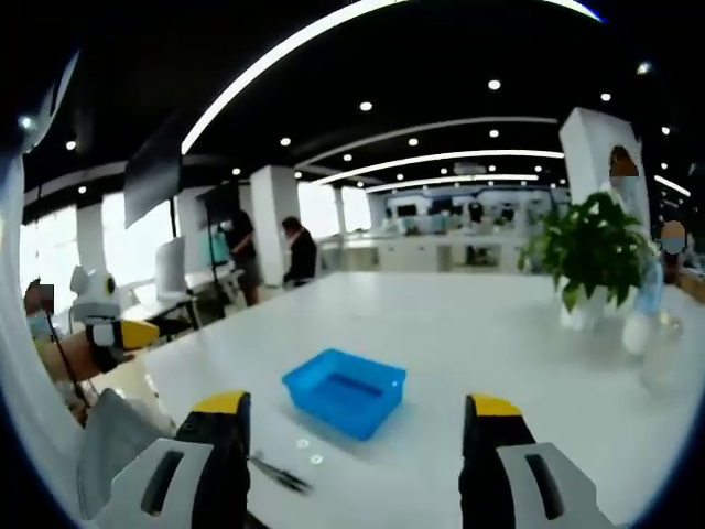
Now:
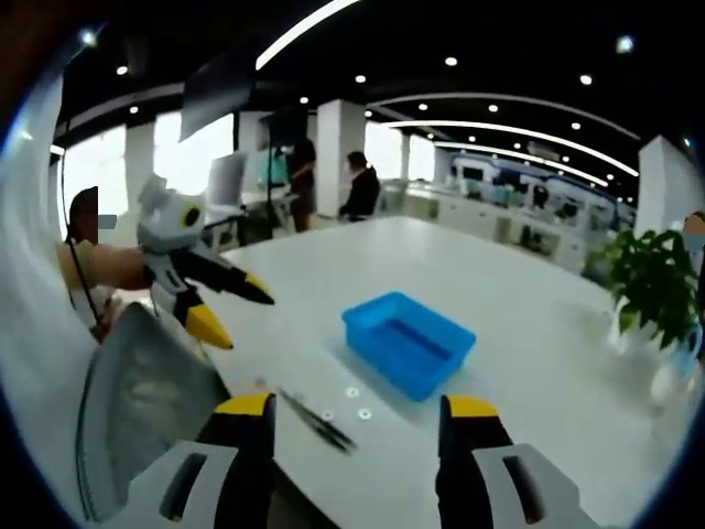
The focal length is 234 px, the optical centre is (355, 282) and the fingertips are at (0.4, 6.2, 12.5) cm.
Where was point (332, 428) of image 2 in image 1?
[290, 476]
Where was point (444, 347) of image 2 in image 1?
[378, 388]
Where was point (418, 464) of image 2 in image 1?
[374, 493]
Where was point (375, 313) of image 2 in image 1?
[313, 372]
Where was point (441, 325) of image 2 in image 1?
[372, 369]
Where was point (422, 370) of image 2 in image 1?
[363, 412]
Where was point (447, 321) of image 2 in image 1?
[378, 364]
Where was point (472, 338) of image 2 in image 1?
[403, 373]
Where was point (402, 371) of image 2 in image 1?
[345, 417]
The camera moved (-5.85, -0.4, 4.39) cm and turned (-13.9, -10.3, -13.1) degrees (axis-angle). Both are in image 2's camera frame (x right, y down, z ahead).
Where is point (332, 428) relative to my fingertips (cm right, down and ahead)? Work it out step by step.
Same point in image 1: (290, 476)
Lens distortion: too large to triangulate
Estimated depth ≈ 22.8 cm
Right of the camera ≈ -2.6 cm
Down from the camera ≈ 16.6 cm
Offset = (right, down, depth) - fingertips = (-2.6, 16.6, 22.8) - (0.4, 6.2, 12.5) = (-3.0, 10.4, 10.3) cm
Is that point where the fingertips would close? no
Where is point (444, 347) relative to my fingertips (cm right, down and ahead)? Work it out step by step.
Same point in image 1: (378, 388)
Lens distortion: too large to triangulate
Estimated depth ≈ 34.0 cm
Right of the camera ≈ 14.1 cm
Down from the camera ≈ 10.2 cm
Offset = (right, down, depth) - fingertips = (14.1, 10.2, 34.0) - (0.4, 6.2, 12.5) = (13.7, 4.0, 21.5) cm
Is that point where the fingertips would close? no
